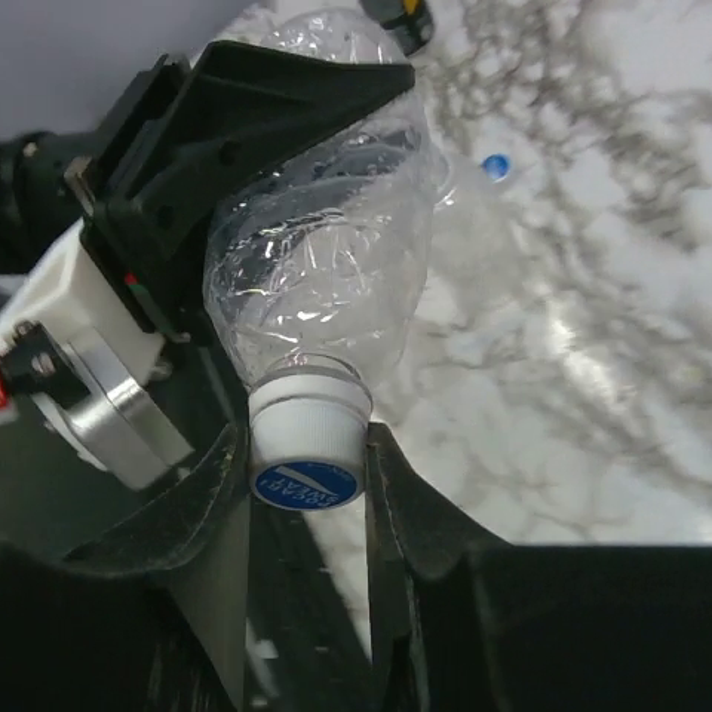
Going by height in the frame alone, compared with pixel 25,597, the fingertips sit higher.
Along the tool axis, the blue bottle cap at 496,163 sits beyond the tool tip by 38.1 cm.
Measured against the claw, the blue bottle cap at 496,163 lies right.
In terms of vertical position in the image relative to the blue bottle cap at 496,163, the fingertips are further down.
